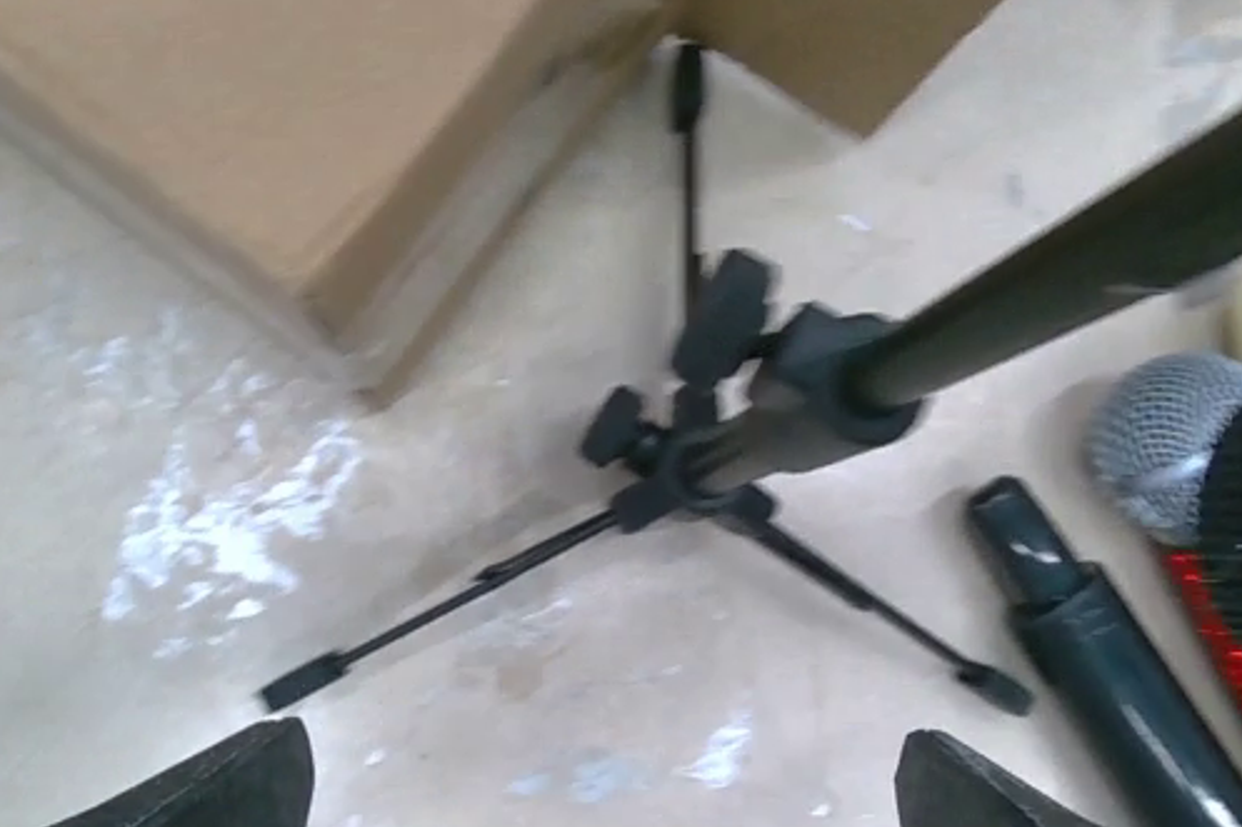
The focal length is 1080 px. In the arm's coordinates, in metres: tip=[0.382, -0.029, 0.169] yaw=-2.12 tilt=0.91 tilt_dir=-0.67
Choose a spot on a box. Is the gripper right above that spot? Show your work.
Box: at (313, 116)
Where the gripper would land: (541, 691)
Offset right in the image ~ -0.045 m
Offset up in the image ~ 0.096 m
Image right, in the arm's axes = (cos(yaw), sin(yaw)) = (cos(-2.12), sin(-2.12)) = (-0.522, -0.853)
Image up, in the arm's axes = (-sin(yaw), cos(yaw)) = (0.853, -0.522)
Move = offset right * image right + offset up * image up = -0.045 * (-0.522, -0.853) + 0.096 * (0.853, -0.522) = (0.105, -0.012) m
Goal = tip + move = (0.382, -0.029) + (0.105, -0.012) = (0.487, -0.041) m
Length of the move = sqrt(0.105**2 + (-0.012)**2) = 0.106 m
Lined up (within 0.02 m)? 0.106 >= 0.02, so no
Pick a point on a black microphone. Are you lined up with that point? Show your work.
Black microphone: at (1073, 620)
Where the gripper would land: (541, 691)
Offset right in the image ~ 0.147 m
Offset up in the image ~ 0.020 m
Image right, in the arm's axes = (cos(yaw), sin(yaw)) = (cos(-2.12), sin(-2.12)) = (-0.522, -0.853)
Image up, in the arm's axes = (-sin(yaw), cos(yaw)) = (0.853, -0.522)
Move = offset right * image right + offset up * image up = 0.147 * (-0.522, -0.853) + 0.020 * (0.853, -0.522) = (-0.060, -0.136) m
Goal = tip + move = (0.382, -0.029) + (-0.060, -0.136) = (0.322, -0.165) m
Length of the move = sqrt((-0.060)**2 + (-0.136)**2) = 0.149 m
Lined up (within 0.02 m)? 0.149 >= 0.02, so no
